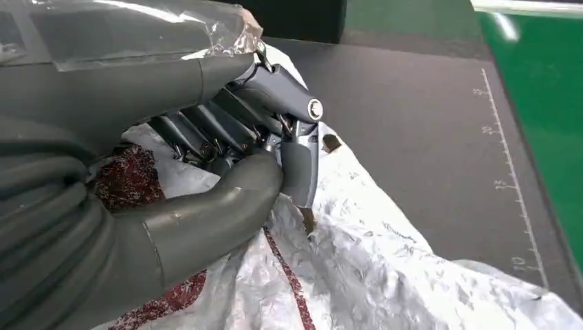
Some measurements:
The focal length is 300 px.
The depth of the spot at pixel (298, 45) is 12 inches.
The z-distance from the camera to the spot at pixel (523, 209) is 6 inches.
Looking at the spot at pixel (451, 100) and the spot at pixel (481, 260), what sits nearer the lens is the spot at pixel (481, 260).
